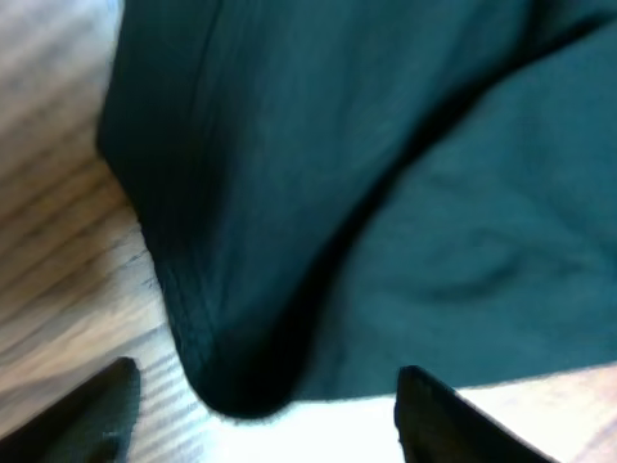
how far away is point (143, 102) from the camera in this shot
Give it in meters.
The estimated depth of point (143, 102) from the camera is 0.098 m.

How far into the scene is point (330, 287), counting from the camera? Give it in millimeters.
Point (330, 287) appears at a camera distance of 130 mm.

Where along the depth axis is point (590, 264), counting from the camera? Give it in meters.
In this image, the depth of point (590, 264) is roughly 0.166 m.

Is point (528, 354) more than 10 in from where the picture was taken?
No.

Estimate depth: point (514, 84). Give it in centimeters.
From the viewpoint of this photo, point (514, 84) is 13.1 cm away.

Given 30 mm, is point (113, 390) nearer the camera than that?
No.

